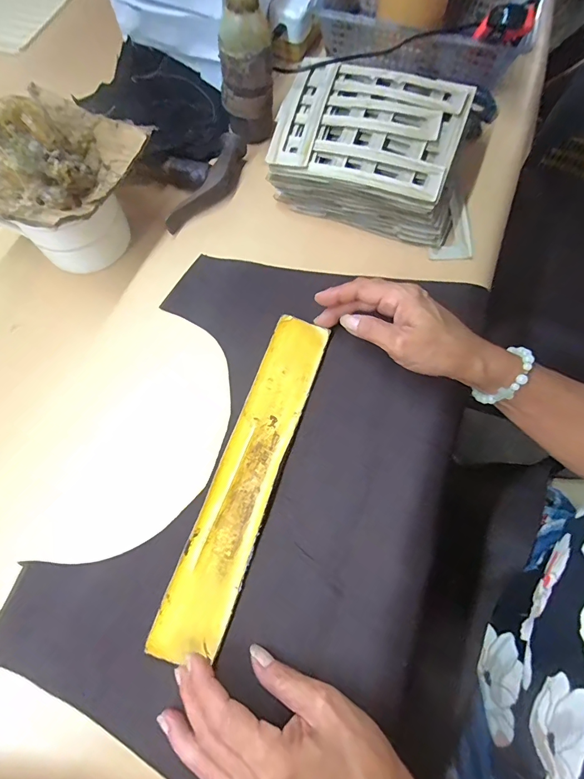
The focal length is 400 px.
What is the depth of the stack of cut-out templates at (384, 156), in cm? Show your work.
Edge pixels: (265, 161), (460, 198)
Physical span ≈ 20.2 cm
Span in the image = √((460 − 265)² + (198 − 161)²) = 198 px
Distance = focal length × physical span ÷ span in the image = 400 × 20.2 ÷ 198 = 40.8 cm
